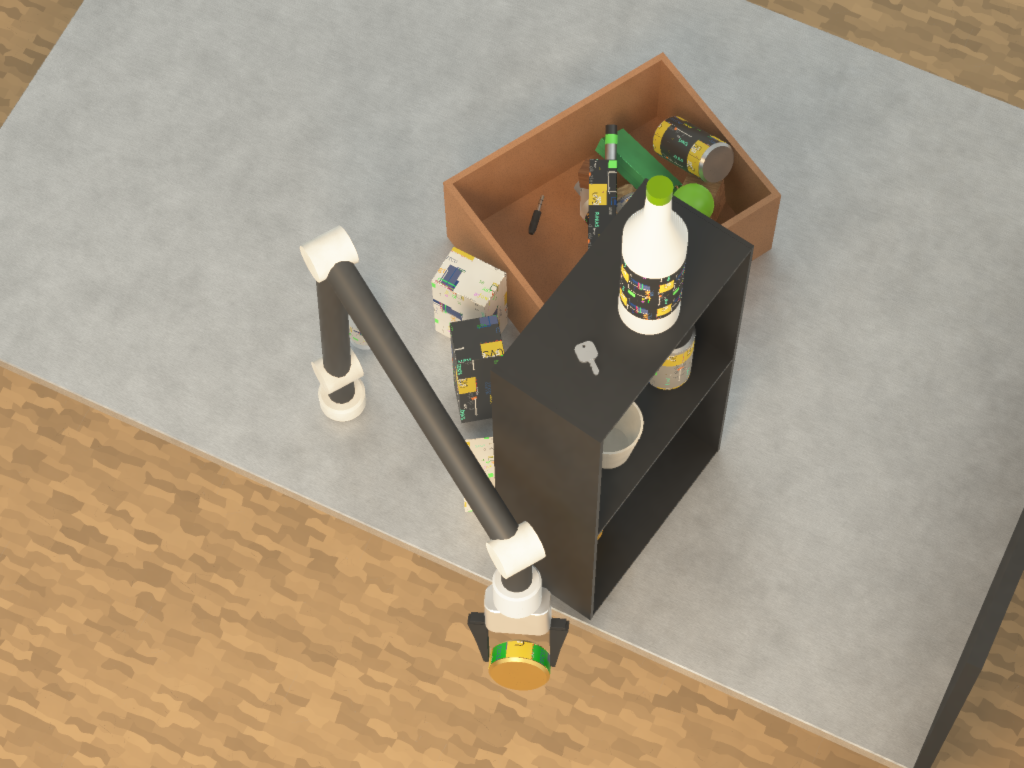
Checking: how far is the bottle @ (653, 262) from my camera right now, in meters? Round it. 2.9
How far is the box @ (468, 291) from me, looking through this camera, in meters? Round it. 3.6
What's the z-distance of point (694, 340) from the camera, in meters? Round it. 3.3
How far are the box @ (468, 291) and point (498, 678) from each other, in meters? Round it. 0.6
Find the depth of point (86, 228). I need it in meters. Round it. 3.8
Range to point (258, 737), in meters? Round it. 4.1
How far is point (258, 737) located from point (710, 415), in meters? Round it. 1.1
I'm wondering how far the bottle @ (653, 262) is from the plug @ (535, 217). I need it in meters. Round it. 1.0
